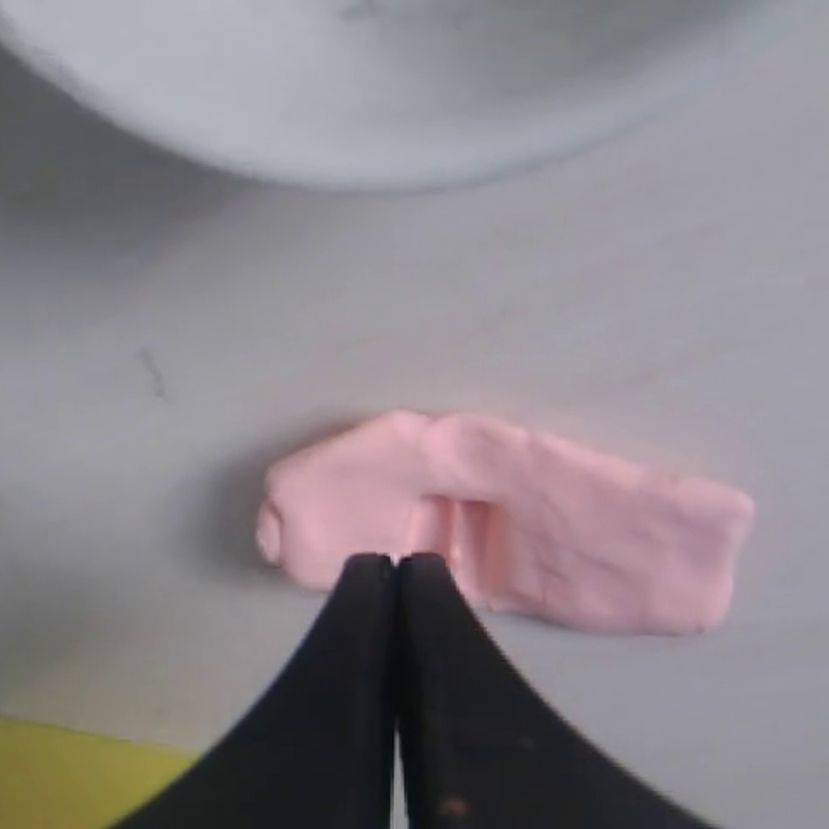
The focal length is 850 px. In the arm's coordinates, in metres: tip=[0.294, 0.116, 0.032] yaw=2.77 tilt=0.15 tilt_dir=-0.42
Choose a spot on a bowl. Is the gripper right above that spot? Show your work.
Bowl: at (318, 94)
Where the gripper would land: (425, 498)
Offset right in the picture ≈ -0.014 m
Offset up in the picture ≈ 0.070 m
Picture right, in the arm's axes = (cos(yaw), sin(yaw)) = (cos(2.77), sin(2.77)) = (-0.932, 0.363)
Picture up, in the arm's axes = (-sin(yaw), cos(yaw)) = (-0.363, -0.932)
Move = offset right * picture right + offset up * picture up = -0.014 * (-0.932, 0.363) + 0.070 * (-0.363, -0.932) = (-0.012, -0.070) m
Goal = tip + move = (0.294, 0.116) + (-0.012, -0.070) = (0.282, 0.046) m
Distance to move = sqrt((-0.012)^2 + (-0.070)^2) = 0.071 m
Lined up (within 0.02 m)? 0.071 >= 0.02, so no
